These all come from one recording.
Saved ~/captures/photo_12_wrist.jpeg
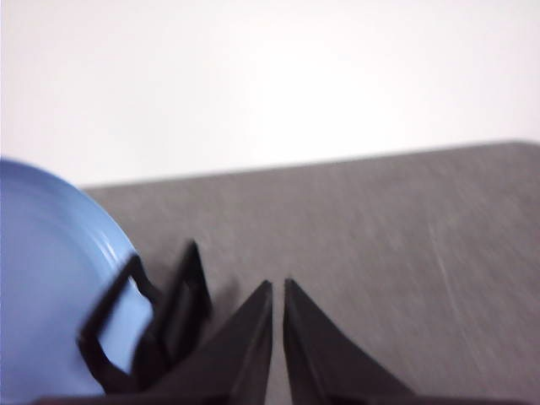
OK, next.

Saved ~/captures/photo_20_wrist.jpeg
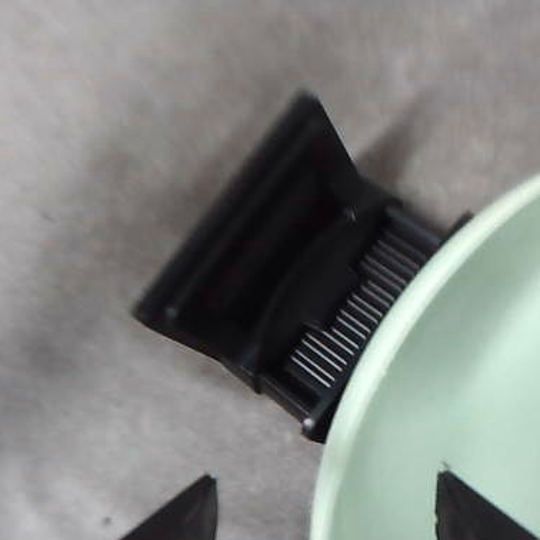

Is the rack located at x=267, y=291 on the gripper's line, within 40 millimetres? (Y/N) Y
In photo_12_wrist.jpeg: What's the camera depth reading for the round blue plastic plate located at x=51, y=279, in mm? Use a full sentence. The round blue plastic plate located at x=51, y=279 lies at roughly 311 millimetres from the camera.
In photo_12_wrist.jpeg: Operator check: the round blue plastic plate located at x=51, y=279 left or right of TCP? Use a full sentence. Compared with the jaws, the round blue plastic plate located at x=51, y=279 is off to the left.
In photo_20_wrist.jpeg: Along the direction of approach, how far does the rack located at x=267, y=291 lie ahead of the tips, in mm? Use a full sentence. Along where the gripper points, the separation between its tips and the rack located at x=267, y=291 is 177 millimetres.
